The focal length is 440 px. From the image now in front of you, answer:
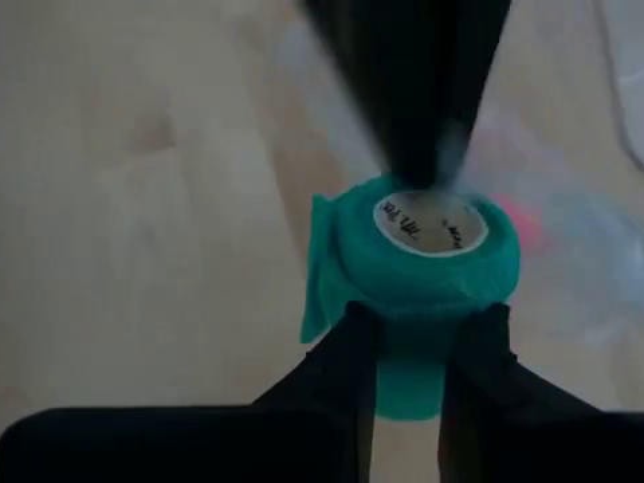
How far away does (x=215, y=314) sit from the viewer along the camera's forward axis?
0.207m

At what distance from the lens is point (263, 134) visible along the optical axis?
0.228 meters

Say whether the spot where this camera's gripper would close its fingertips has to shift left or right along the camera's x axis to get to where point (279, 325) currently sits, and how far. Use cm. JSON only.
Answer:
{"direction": "left", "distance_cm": 3.7}

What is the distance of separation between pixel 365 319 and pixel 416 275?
0.014 m

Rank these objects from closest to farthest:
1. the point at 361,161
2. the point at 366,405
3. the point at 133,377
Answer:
the point at 366,405 < the point at 133,377 < the point at 361,161

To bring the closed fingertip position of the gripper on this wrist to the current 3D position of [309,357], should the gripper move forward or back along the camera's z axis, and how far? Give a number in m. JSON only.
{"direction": "back", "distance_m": 0.035}

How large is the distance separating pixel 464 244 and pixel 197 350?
14.9 cm

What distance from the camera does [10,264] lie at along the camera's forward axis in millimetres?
211

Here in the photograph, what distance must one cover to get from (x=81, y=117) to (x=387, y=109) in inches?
7.99

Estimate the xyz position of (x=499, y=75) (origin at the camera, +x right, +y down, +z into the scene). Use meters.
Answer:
(0.100, -0.094, 0.239)

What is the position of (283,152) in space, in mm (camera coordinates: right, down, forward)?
(-19, -46, 226)

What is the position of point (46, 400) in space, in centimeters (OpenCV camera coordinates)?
(-12.0, 7.0, 19.7)

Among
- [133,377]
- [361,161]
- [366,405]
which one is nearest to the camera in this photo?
[366,405]

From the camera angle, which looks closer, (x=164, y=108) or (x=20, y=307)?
(x=20, y=307)

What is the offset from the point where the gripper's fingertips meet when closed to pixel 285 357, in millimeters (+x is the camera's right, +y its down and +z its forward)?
(-35, 34, 94)

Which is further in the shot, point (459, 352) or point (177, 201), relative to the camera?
point (177, 201)

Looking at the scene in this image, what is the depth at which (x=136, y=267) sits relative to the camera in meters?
0.211

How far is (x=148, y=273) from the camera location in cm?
21.1

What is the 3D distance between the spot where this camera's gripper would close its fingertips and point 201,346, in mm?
123

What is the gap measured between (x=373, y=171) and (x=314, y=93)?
0.054 m

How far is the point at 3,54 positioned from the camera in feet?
0.774

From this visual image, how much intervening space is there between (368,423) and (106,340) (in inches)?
6.64

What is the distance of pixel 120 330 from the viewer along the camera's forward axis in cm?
20.4

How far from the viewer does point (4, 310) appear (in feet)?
0.676

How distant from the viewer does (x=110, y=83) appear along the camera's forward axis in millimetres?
233

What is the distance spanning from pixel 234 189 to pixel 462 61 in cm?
16.3

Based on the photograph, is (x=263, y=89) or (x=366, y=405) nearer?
(x=366, y=405)
